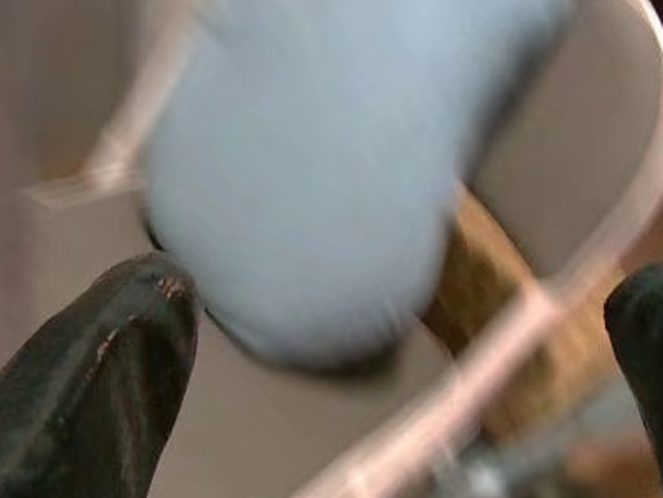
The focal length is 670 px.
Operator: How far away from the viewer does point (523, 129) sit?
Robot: Approximately 44.6 centimeters.
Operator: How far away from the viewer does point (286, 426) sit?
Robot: Approximately 49.8 centimeters.
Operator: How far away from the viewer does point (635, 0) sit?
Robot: Approximately 41.0 centimeters.
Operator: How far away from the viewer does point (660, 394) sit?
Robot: Approximately 8.9 centimeters.
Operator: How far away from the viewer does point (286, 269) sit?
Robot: Approximately 46.8 centimeters.
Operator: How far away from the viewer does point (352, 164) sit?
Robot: Approximately 44.5 centimeters.
